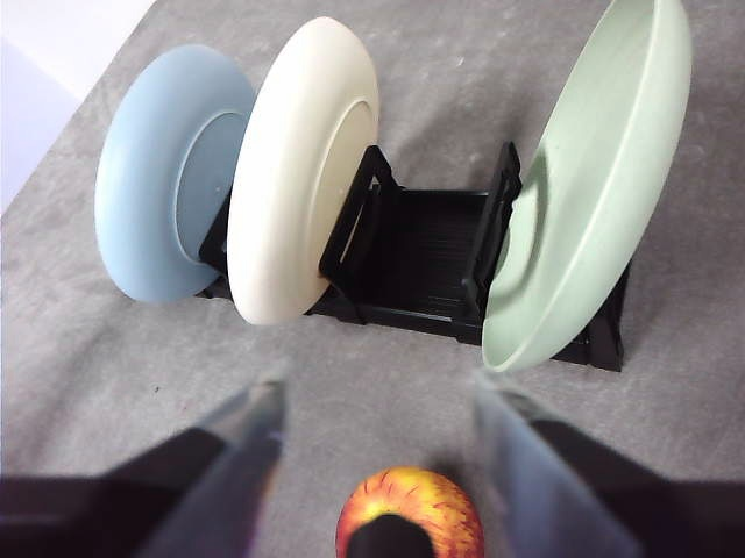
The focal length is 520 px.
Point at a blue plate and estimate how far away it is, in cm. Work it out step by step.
Position in the image: (158, 174)
Opposite edges: (142, 300), (194, 45)
Size in the image = √((194 − 142)² + (300 − 45)²) = 260 px
True size ≈ 17.7 cm
Depth = focal length × true size ÷ size in the image = 520 × 17.7 ÷ 260 = 35.4 cm
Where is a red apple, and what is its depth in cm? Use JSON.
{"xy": [410, 510], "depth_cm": 25.5}
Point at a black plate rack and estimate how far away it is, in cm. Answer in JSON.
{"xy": [424, 262], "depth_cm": 39.5}
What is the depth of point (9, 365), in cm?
57.3
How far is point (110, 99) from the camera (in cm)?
79.2
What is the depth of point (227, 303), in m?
0.471
